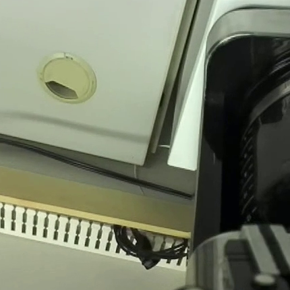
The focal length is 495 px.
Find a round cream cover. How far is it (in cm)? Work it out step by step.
Pixel: (69, 72)
Endpoints: (47, 58), (88, 99)
Size in pixels = √((88 - 47)² + (99 - 58)²) = 58 px
Actual size ≈ 7.0 cm
Distance from the camera = focal length × actual size / size in pixels = 495 × 7.0 / 58 = 59.7 cm
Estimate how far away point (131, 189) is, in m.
0.69
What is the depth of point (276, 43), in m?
0.36
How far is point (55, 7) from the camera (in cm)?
55.6
